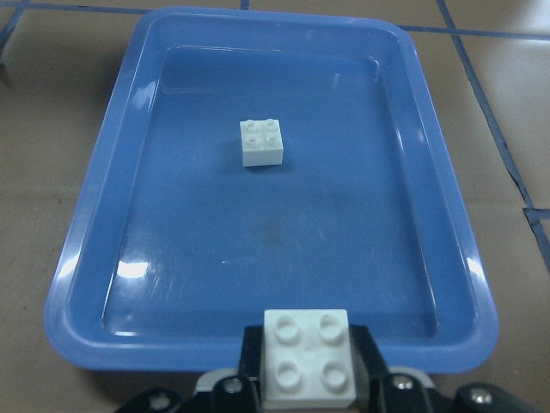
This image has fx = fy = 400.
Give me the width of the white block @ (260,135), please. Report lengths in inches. Just about 1.2 in.
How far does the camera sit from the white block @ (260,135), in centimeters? Somewhere near 32.0 cm.
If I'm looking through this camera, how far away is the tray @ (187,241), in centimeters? The camera is 28.5 cm from the tray @ (187,241).
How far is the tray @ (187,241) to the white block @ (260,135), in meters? My estimate is 0.102 m.
